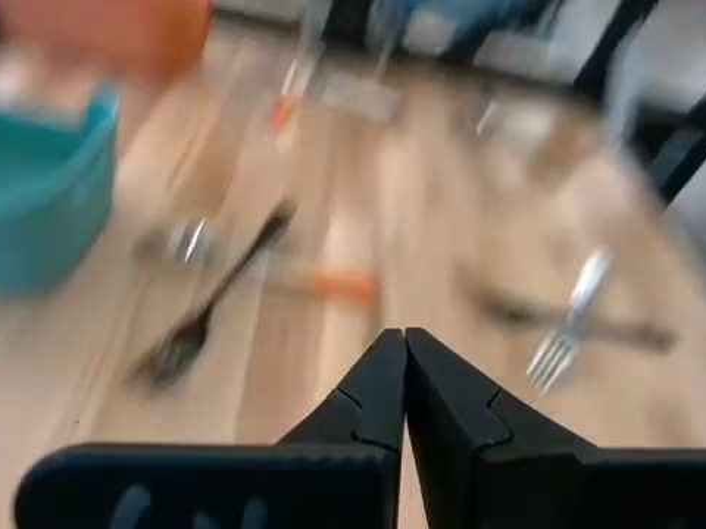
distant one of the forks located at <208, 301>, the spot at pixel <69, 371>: forks located at <208, 301>
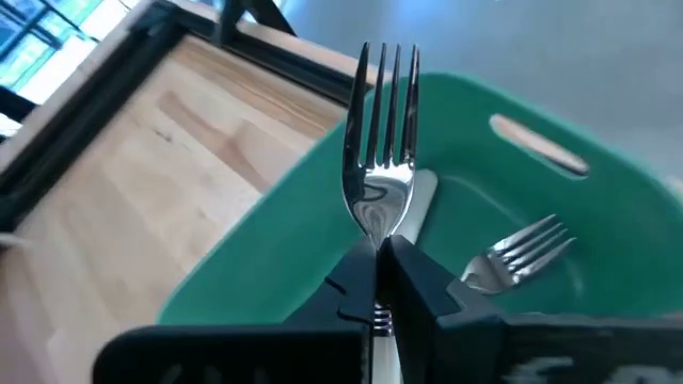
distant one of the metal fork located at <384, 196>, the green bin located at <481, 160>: green bin
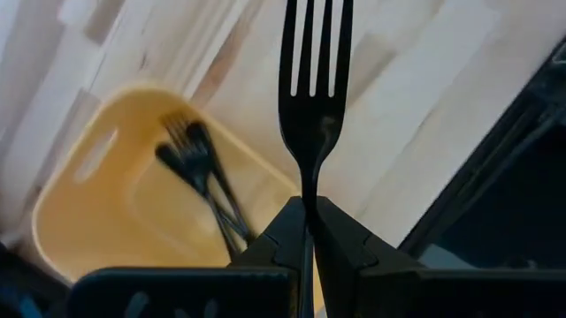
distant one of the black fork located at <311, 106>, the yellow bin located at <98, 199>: yellow bin
